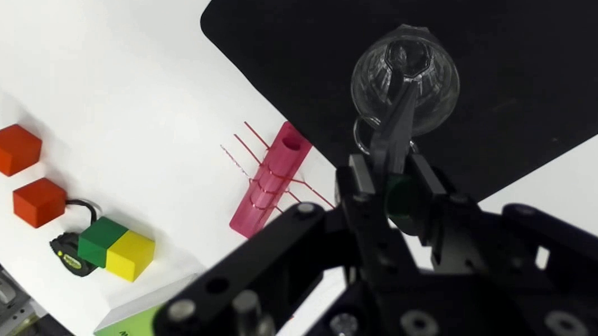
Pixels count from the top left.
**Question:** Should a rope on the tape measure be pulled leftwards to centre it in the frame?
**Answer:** no

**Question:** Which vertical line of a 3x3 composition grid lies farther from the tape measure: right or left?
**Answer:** right

